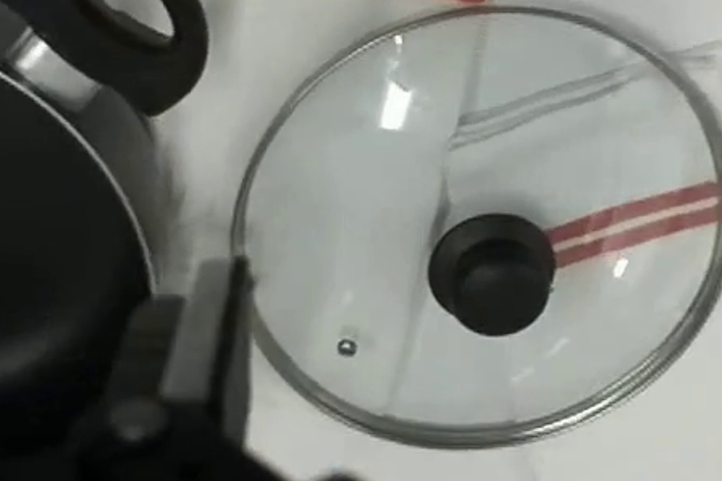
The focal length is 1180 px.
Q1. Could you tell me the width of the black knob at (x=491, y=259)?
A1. It's about 56 millimeters across.

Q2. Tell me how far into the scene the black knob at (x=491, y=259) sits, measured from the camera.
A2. Somewhere near 541 millimeters.

